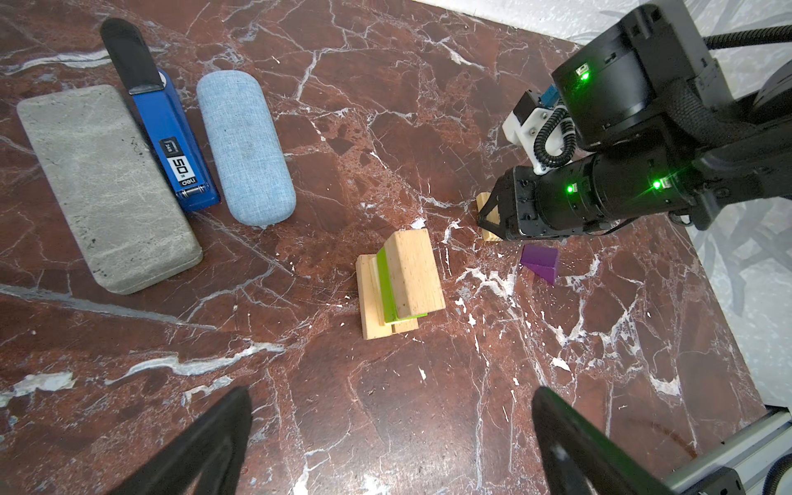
To line the tool tip up with the light-blue case seen at 246,149, do you move up or down in the image? up
Could you tell me the side and height adjustment to line the gripper up with the grey case seen at 107,184? 0.224 meters to the left; 0.031 meters up
How much do the fingers need to go left or right to get in line with the lime-green block seen at 386,291? 0.005 meters to the left
How far forward, along the gripper's axis, is the purple block seen at 540,261 from the tips of the jaws? 0.255 meters
How far away along the pointing direction is the grey case seen at 107,184 from the gripper fingertips? 0.158 meters
What distance is the blue stapler from the robot's fingertips? 0.270 meters
